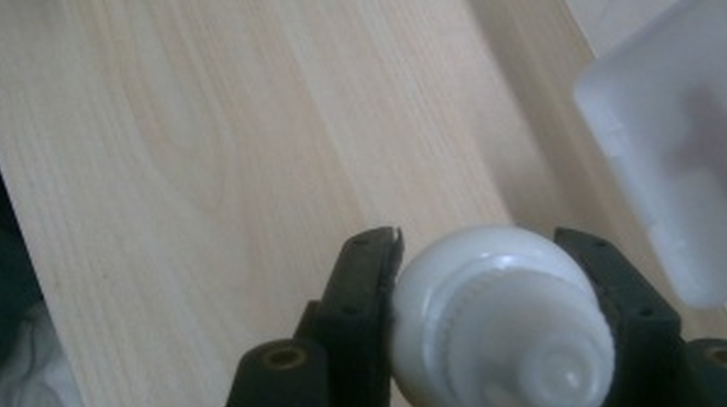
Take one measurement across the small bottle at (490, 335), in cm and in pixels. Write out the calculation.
Real span ~ 3.2 cm
Edge pixels: (393, 335), (608, 335)
Span in pixels = 608 - 393 = 215 px
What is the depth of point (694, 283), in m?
0.132
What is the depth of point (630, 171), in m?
0.138
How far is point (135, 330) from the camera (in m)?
0.180
